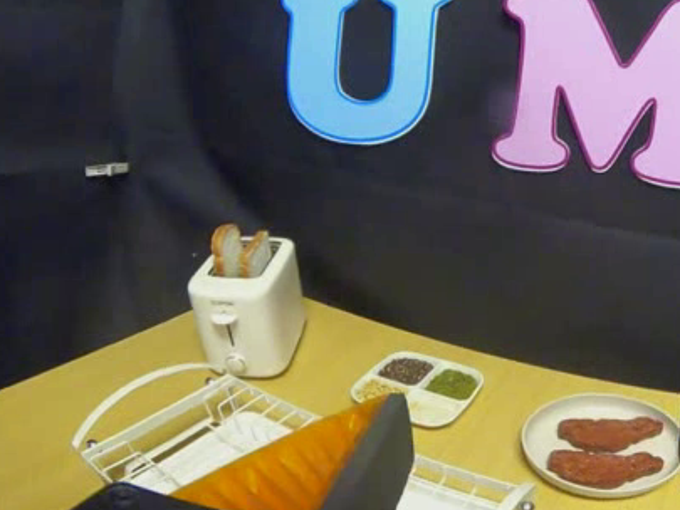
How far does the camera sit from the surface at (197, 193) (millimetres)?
About 1145 mm
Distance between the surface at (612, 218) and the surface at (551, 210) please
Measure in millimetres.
About 90 mm
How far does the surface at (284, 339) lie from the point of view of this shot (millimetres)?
About 803 mm
